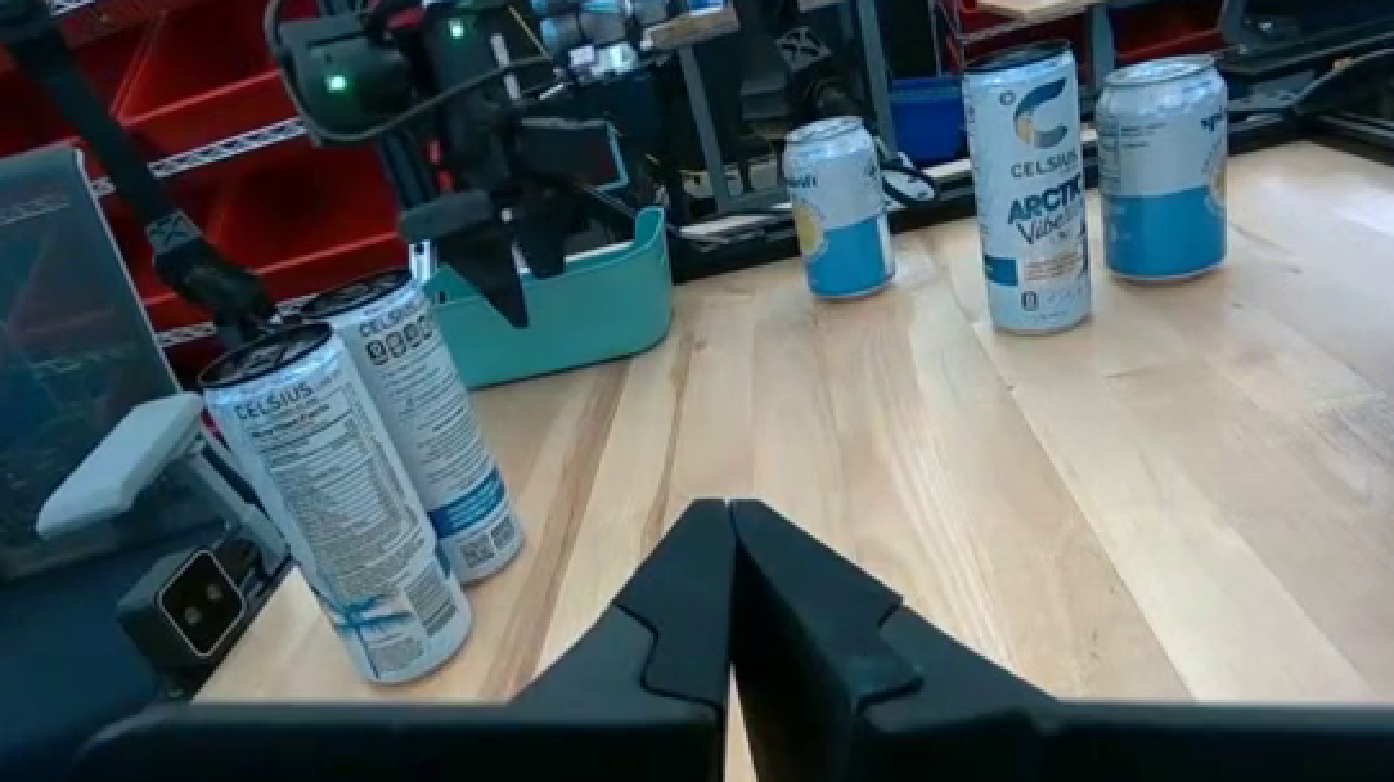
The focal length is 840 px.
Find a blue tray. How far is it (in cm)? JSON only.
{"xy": [603, 309], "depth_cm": 62.9}
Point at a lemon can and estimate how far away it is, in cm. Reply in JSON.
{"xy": [832, 160], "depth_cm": 58.2}
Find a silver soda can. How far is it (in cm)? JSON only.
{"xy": [1163, 106], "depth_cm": 45.7}
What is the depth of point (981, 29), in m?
3.276
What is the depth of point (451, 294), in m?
0.673
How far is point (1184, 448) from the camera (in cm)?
36.6
